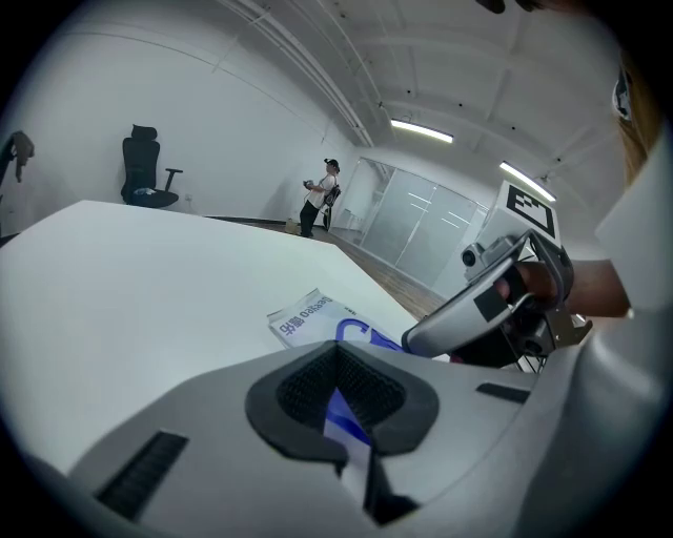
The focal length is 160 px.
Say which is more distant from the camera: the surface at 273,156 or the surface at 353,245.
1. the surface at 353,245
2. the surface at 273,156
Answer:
1
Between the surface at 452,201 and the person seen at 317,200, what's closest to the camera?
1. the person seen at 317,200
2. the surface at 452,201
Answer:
1
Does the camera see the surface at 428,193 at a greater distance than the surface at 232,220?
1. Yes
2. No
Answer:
1
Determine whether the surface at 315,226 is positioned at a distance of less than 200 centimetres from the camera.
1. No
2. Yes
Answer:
1
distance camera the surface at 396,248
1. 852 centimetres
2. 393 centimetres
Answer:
2
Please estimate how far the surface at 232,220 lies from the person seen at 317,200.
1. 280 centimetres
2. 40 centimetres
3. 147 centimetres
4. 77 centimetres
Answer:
3
